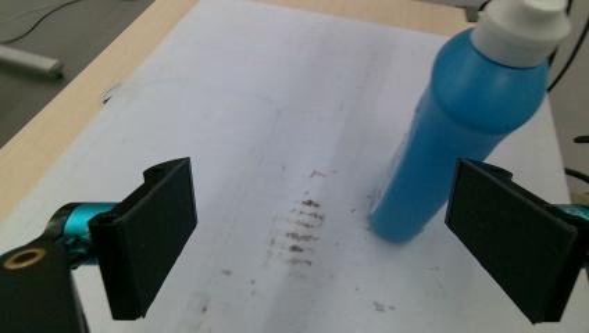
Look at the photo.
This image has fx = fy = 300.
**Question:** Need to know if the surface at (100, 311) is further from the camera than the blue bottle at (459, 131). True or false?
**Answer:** true

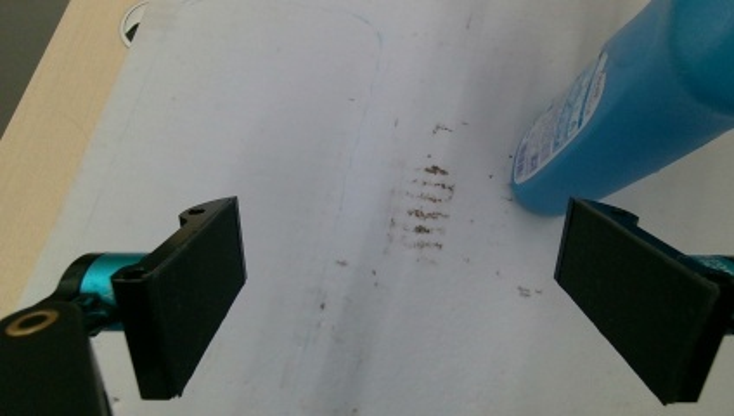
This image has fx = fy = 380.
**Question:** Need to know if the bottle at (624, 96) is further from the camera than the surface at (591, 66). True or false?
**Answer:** false

